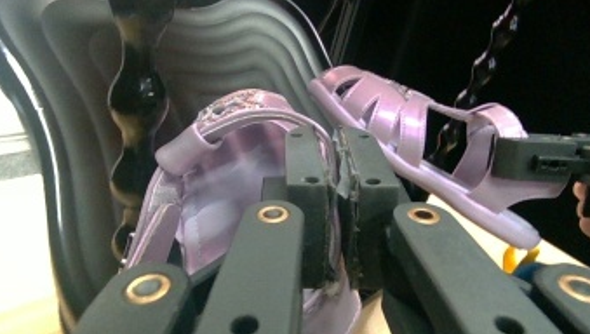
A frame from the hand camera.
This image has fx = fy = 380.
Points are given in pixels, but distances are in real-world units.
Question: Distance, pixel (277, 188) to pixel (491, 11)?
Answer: 133.1 cm.

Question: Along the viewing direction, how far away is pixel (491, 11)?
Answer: 116.1 cm.

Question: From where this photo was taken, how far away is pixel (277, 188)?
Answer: 9.4 cm.

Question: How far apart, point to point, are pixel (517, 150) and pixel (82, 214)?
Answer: 23.6 cm.

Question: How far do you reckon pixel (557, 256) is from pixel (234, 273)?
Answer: 59.7 cm.

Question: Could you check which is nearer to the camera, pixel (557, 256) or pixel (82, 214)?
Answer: Pixel (82, 214).

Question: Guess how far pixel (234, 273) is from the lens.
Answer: 6.1 cm.

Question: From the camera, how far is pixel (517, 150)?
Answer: 20.5 cm.

